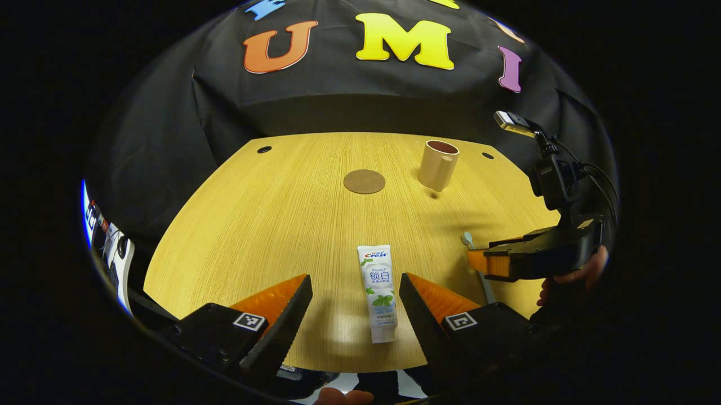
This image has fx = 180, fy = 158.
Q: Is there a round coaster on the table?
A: Yes, there is.
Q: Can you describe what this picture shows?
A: A wide-angle view shows a light wooden table with a toothpaste tube, a mug and a round coaster, with gripper jaws in front, another gripper at the right, and colourful letters on a black backdrop behind.
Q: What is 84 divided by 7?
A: 12
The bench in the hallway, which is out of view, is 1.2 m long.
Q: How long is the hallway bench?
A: 1.2 m
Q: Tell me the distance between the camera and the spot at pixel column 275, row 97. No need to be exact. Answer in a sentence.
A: The estimated depth of the spot at pixel column 275, row 97 from the camera is 44 centimetres.
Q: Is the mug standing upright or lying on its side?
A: The mug is standing upright.
